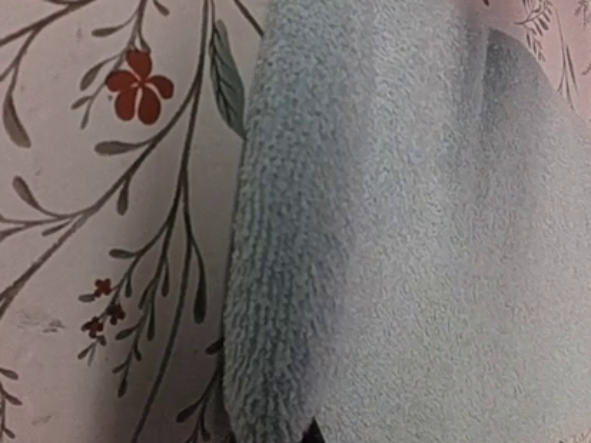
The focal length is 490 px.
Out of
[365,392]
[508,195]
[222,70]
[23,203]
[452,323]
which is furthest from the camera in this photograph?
[508,195]

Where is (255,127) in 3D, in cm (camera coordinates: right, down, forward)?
(-0.9, -2.2, 11.3)

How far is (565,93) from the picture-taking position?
0.230 meters

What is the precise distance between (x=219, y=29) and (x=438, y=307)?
4.43 inches

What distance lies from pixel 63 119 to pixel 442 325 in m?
0.134

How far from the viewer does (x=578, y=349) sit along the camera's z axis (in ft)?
0.777

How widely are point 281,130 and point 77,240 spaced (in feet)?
0.174

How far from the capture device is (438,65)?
0.517 feet

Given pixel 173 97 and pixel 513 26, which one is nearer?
pixel 173 97

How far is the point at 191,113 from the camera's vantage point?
104 millimetres

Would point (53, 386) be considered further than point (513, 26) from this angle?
No

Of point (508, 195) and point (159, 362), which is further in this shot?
point (508, 195)

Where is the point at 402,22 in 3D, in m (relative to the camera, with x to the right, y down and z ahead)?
(0.035, -0.064, 0.146)

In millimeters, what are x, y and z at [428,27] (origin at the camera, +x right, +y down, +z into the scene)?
(47, -66, 155)

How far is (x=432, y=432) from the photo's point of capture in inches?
6.44

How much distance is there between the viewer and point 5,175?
81 millimetres

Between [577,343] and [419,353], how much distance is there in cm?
14.2

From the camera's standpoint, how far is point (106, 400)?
3.72 inches

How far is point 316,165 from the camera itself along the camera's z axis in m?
0.120

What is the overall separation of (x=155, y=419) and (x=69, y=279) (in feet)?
0.124

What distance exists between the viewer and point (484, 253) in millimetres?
175

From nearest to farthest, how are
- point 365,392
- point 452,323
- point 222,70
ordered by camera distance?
point 222,70 < point 365,392 < point 452,323
